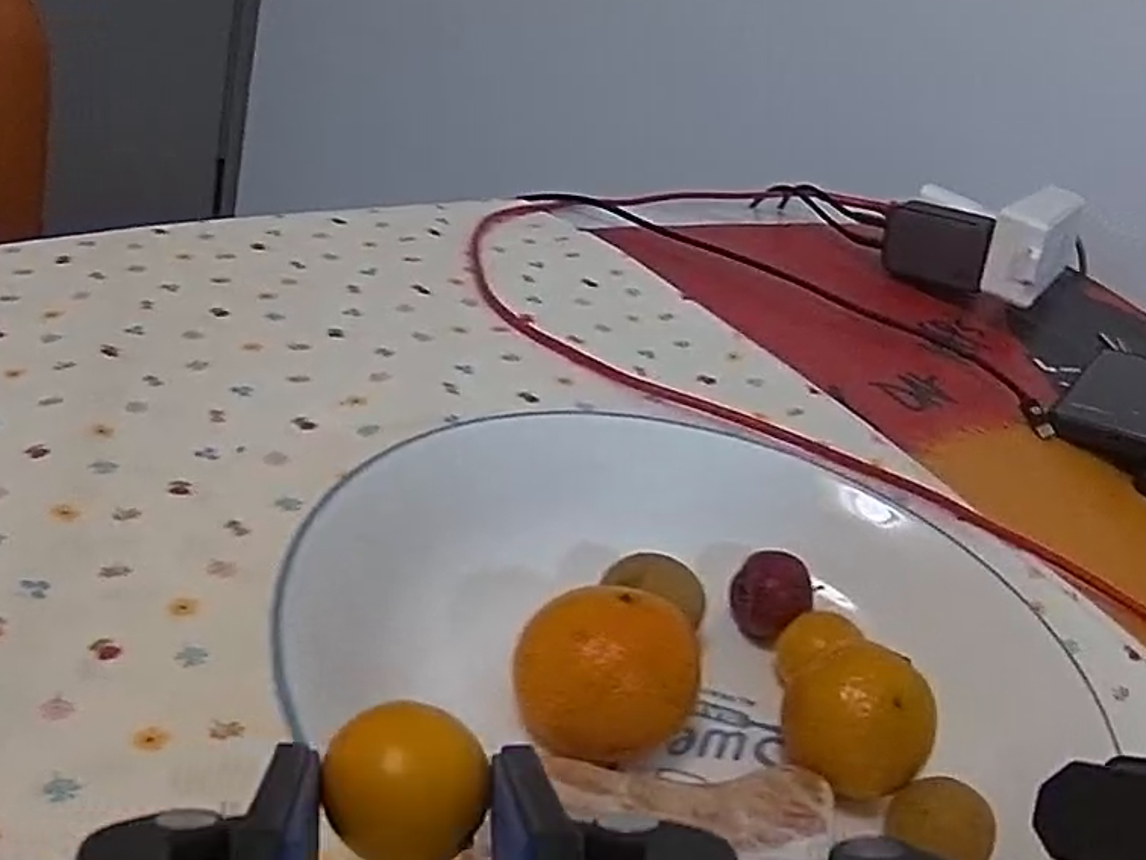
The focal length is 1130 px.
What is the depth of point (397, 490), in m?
0.289
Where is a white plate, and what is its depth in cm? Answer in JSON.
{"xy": [413, 577], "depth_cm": 28.3}
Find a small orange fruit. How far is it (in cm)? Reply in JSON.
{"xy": [860, 721], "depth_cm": 24.2}
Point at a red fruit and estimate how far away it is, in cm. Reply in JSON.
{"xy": [775, 583], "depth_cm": 29.8}
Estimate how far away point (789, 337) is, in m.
0.519
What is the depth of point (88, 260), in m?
0.466
